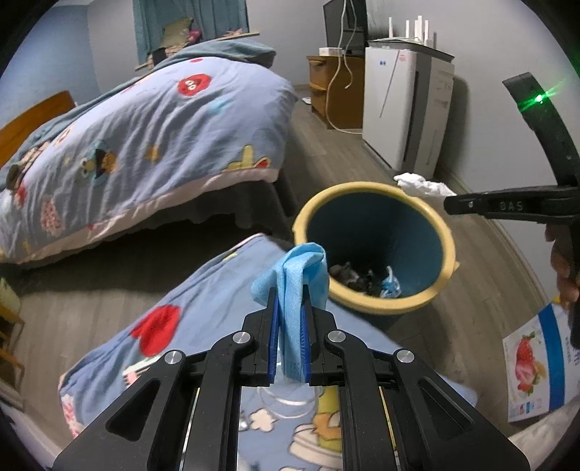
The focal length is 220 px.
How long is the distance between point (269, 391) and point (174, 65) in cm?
75.3

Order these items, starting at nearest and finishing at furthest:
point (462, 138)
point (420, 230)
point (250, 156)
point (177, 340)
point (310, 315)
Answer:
1. point (310, 315)
2. point (177, 340)
3. point (250, 156)
4. point (420, 230)
5. point (462, 138)

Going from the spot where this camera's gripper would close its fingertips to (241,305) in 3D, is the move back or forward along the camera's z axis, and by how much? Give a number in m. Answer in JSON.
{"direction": "forward", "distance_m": 0.155}

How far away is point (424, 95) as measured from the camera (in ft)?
1.883

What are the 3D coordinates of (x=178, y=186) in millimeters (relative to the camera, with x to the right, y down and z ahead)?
(-210, -101, 375)

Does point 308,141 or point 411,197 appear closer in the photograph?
point 411,197

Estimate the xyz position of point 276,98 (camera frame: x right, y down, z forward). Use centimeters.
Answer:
(-2.4, -24.5, 33.4)

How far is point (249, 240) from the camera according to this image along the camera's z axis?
0.371m

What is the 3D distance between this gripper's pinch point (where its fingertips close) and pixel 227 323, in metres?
0.178

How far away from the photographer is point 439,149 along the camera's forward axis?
0.747m

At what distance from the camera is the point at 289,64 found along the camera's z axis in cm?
217.0

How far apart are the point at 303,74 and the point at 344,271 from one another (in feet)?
9.291

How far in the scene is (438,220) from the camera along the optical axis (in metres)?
0.323

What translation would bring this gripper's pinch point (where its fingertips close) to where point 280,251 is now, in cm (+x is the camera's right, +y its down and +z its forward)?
(-1.4, -1.6, 21.4)

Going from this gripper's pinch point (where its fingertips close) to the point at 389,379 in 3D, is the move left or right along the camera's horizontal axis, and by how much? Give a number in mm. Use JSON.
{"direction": "right", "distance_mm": 32}

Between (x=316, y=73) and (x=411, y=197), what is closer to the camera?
(x=411, y=197)

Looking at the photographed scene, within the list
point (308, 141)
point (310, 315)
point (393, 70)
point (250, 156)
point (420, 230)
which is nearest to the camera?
point (310, 315)

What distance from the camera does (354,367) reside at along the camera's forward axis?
0.183 feet

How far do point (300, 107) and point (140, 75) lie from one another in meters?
1.534

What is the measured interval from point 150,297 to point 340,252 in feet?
1.815

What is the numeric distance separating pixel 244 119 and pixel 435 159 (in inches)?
34.24

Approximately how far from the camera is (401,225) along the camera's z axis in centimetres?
40.9

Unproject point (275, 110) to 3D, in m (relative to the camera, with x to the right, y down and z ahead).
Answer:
(-0.024, -0.215, 0.329)

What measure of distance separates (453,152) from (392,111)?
1.093 feet

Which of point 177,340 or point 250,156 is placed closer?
point 177,340

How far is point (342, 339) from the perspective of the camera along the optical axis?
69 mm

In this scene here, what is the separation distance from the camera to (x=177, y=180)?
0.371m
